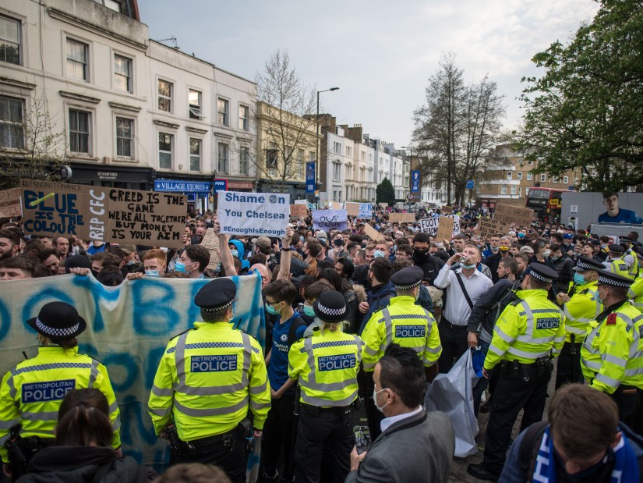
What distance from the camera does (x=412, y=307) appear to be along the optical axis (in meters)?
4.23

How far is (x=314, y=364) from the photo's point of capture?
3481 millimetres

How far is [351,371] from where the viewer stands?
356 centimetres

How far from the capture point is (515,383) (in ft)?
13.7

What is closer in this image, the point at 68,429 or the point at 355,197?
the point at 68,429

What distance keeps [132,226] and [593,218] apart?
2178cm

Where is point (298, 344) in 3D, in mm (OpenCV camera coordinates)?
(-193, 888, 3618)

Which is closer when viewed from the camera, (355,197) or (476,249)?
(476,249)

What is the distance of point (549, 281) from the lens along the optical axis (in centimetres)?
411

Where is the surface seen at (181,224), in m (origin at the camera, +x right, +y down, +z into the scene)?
(-1.88, -0.23, 5.67)

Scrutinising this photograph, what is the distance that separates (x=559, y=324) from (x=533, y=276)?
595 millimetres

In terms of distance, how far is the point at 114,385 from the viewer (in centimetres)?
406

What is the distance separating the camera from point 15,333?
12.4 ft

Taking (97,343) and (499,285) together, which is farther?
(499,285)

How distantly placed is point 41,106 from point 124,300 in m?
19.0

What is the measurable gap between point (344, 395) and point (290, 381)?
0.58 meters

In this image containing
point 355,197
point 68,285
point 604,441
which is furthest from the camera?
point 355,197

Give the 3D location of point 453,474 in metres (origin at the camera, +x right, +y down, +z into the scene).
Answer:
(1.38, 2.43, 4.32)

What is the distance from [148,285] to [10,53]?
65.2 ft

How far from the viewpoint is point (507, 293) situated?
199 inches

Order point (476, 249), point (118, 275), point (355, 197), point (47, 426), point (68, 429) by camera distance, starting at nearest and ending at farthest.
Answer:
point (68, 429) → point (47, 426) → point (118, 275) → point (476, 249) → point (355, 197)

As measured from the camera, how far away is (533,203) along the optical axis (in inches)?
1597

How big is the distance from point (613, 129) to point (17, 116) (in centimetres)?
2400
